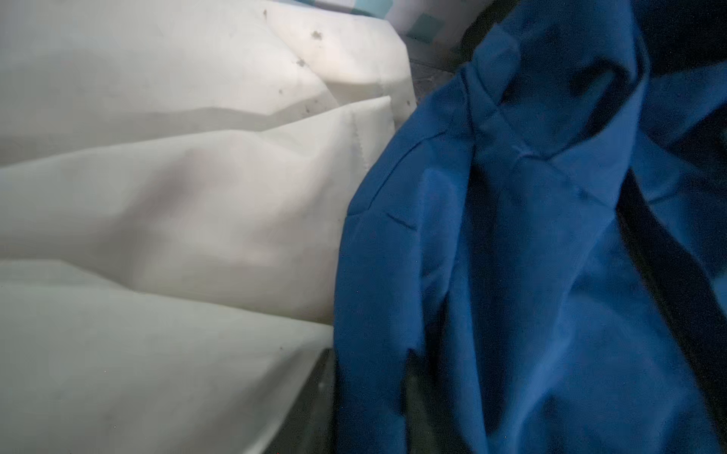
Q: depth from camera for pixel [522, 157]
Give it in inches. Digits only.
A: 3.8
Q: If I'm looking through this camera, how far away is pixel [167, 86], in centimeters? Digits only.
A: 10.1
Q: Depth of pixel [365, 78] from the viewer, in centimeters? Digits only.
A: 15.7
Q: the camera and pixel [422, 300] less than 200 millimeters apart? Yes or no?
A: yes
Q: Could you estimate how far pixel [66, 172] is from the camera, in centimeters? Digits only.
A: 7.2
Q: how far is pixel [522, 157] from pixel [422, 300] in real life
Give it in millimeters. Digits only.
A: 64
